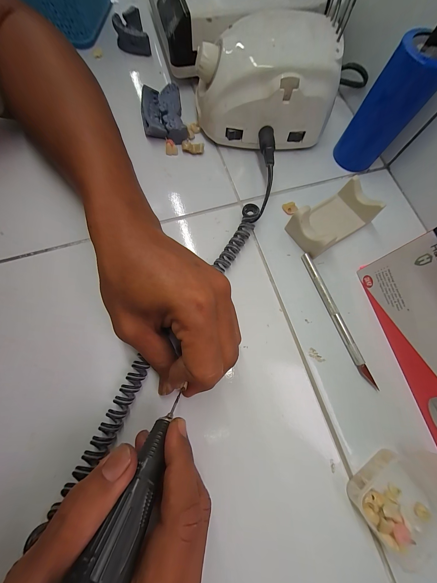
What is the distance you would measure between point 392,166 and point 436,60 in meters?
0.101

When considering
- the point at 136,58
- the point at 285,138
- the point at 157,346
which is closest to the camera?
the point at 157,346

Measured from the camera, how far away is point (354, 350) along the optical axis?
0.649 ft

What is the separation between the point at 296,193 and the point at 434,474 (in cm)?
28.7

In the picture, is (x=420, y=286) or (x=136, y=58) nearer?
(x=420, y=286)

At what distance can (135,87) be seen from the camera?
31.3cm

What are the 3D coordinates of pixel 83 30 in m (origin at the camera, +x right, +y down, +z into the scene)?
(-0.170, -0.329, 0.271)

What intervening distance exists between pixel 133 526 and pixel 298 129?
35.0 centimetres

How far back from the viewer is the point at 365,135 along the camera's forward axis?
23.5cm

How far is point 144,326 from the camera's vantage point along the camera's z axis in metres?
0.149

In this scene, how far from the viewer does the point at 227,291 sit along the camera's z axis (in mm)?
151

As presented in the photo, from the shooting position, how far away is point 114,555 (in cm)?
9.9

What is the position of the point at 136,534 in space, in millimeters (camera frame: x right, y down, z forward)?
(-40, 120, 106)

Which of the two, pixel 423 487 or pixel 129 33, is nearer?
pixel 423 487

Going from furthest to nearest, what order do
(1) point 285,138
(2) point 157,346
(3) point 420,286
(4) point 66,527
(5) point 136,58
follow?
(5) point 136,58 → (1) point 285,138 → (3) point 420,286 → (2) point 157,346 → (4) point 66,527

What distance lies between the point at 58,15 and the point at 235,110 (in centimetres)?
25.0

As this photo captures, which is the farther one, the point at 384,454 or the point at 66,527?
the point at 384,454

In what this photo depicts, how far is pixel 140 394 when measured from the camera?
186mm

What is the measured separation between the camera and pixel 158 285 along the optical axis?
0.429 ft

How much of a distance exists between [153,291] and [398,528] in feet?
0.821

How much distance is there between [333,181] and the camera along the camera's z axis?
257 millimetres

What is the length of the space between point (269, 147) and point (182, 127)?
0.336 ft

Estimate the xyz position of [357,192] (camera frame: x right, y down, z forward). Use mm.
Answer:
(144, -102, 223)
